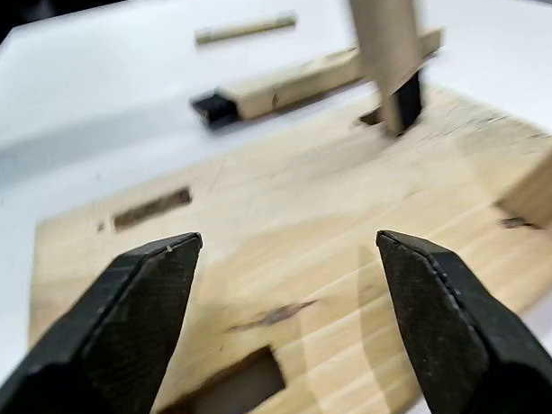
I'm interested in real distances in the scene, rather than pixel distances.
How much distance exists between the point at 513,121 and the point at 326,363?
0.167 metres

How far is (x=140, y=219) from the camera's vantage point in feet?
0.459

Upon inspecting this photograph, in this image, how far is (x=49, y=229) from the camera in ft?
0.466

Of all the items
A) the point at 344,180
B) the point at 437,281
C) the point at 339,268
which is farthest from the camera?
the point at 344,180

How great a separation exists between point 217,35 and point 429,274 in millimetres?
429

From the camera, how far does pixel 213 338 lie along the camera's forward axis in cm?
9.5

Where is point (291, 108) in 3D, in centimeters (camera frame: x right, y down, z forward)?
(1.3, -8.4, 24.0)

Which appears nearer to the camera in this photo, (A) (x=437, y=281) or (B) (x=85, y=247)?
(A) (x=437, y=281)

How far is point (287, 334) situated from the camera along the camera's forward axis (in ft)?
0.305

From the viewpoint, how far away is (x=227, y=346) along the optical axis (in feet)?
0.303

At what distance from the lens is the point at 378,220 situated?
0.399ft

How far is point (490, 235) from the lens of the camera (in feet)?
0.360

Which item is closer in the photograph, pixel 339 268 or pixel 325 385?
pixel 325 385

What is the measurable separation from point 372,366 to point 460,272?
0.140ft

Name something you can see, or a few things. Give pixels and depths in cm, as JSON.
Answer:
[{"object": "seat board", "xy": [299, 201], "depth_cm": 13.5}]

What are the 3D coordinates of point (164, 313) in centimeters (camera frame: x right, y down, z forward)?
(-3.1, 2.9, 7.4)

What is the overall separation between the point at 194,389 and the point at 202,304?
2.9 cm

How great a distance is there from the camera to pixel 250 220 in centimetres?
13.1
